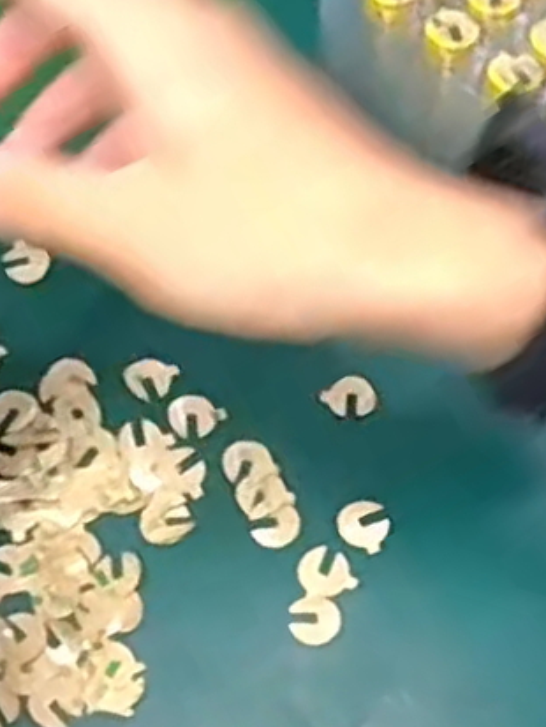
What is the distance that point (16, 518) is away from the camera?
15.85 inches

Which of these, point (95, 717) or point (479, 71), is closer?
point (95, 717)

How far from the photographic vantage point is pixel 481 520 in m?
0.400

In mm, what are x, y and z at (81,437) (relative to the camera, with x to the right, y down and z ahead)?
(-70, 28, 418)

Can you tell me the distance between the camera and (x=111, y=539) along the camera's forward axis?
0.398m

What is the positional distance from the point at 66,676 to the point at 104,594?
31mm

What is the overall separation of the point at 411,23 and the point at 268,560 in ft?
0.705

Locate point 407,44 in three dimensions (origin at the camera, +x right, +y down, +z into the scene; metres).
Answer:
(0.053, -0.124, 0.451)

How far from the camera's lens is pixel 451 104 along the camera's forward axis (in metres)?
0.449

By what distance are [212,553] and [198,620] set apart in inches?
0.97

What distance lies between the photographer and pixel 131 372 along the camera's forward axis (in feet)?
1.409

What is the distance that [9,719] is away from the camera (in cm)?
36.8

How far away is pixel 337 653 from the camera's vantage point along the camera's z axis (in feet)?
1.246

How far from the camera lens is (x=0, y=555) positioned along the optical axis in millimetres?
397

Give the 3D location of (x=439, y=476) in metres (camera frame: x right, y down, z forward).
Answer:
(0.060, 0.041, 0.408)

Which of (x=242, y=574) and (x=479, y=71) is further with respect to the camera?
(x=479, y=71)

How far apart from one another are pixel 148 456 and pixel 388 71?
182 mm

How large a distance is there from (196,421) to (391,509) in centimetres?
8.0

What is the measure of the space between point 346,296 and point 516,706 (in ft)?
0.555

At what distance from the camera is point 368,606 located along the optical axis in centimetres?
38.7
